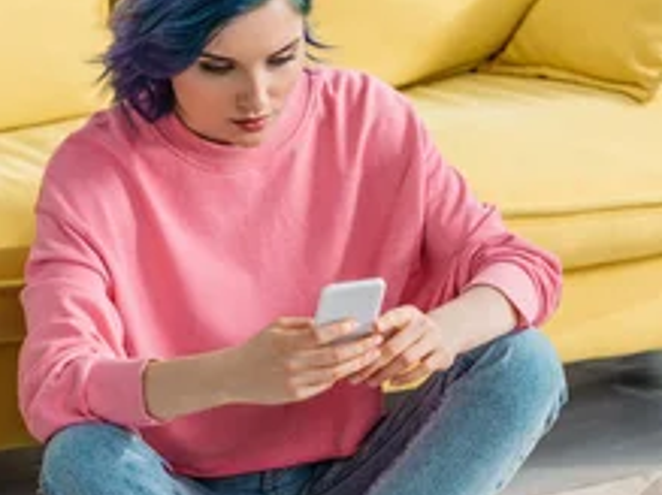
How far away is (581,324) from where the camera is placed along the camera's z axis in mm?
3168

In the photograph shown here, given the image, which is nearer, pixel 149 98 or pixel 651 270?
pixel 149 98

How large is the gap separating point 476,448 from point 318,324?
273 millimetres

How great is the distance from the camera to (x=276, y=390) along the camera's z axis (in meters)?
2.42

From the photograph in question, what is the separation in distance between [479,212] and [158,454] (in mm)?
433

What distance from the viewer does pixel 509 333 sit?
2.66m

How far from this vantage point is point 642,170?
3126 mm

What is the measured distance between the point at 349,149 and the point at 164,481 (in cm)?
42

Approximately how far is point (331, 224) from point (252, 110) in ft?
0.63

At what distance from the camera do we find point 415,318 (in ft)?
8.20

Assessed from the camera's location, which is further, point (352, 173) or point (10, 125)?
point (10, 125)

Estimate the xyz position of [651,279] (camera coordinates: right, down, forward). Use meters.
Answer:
(0.40, 0.04, 3.20)

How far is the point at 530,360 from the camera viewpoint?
104 inches

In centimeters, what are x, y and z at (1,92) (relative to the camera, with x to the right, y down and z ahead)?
(-41, -19, 327)

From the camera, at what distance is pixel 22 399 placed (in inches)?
103

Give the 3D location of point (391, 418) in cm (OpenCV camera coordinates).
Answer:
(6, 18, 272)

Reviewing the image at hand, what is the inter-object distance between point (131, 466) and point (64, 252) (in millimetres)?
239

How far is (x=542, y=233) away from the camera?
10.0 feet

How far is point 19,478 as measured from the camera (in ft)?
11.0

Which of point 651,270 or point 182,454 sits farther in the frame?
point 651,270

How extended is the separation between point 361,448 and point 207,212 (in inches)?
11.7
